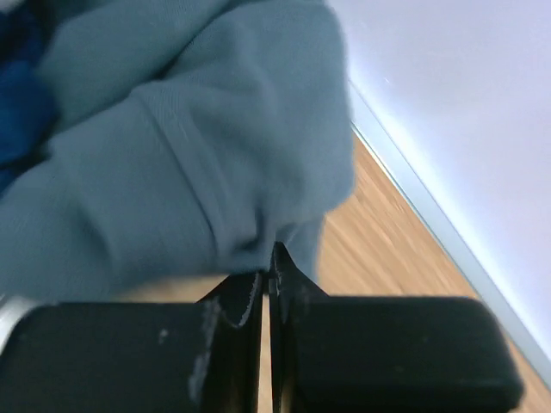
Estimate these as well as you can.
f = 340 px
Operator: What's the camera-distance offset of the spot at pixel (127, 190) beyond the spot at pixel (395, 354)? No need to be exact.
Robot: 3 in
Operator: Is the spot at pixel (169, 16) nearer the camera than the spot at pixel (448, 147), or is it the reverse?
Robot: The spot at pixel (169, 16)
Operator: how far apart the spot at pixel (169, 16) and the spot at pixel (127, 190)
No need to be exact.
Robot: 3 in
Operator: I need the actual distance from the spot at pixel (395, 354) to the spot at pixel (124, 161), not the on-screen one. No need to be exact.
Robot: 4 in
